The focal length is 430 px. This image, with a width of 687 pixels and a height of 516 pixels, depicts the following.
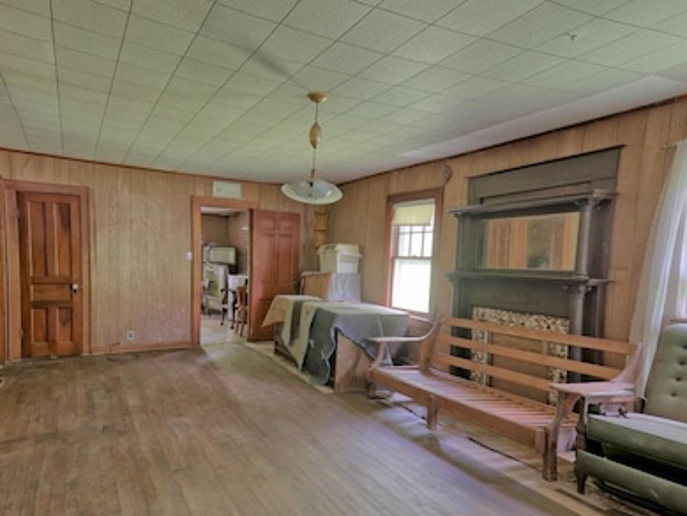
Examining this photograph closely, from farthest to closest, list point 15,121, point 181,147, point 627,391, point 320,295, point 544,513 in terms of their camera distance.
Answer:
point 320,295 > point 181,147 > point 15,121 > point 627,391 > point 544,513

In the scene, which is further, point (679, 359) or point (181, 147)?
point (181, 147)

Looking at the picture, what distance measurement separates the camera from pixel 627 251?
3.52 meters

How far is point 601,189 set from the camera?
12.0 feet

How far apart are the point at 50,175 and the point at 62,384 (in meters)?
2.55

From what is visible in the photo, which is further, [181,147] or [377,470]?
[181,147]

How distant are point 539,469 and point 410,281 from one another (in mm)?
2900

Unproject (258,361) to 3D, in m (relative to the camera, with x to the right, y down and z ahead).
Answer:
(-1.13, 1.34, 5.33)

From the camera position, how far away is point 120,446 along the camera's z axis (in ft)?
8.82

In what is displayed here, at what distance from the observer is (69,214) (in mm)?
4993

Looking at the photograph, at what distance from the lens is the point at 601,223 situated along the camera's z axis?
368 centimetres

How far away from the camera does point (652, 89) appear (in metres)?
3.22

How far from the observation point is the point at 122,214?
5.36 m

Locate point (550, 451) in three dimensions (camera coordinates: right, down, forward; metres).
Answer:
(1.20, 1.18, 2.71)

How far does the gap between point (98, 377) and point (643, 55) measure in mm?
5072

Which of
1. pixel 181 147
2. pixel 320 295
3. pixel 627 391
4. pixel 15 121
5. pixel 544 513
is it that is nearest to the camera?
pixel 544 513

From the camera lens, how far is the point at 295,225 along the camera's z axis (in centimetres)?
682

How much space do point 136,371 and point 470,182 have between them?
4146mm

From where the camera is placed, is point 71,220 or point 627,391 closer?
point 627,391

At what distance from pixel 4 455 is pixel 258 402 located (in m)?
1.96

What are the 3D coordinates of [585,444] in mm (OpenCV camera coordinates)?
(1351, 1086, 2620)

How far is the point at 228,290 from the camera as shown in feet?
27.5

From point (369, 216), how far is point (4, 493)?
4972mm
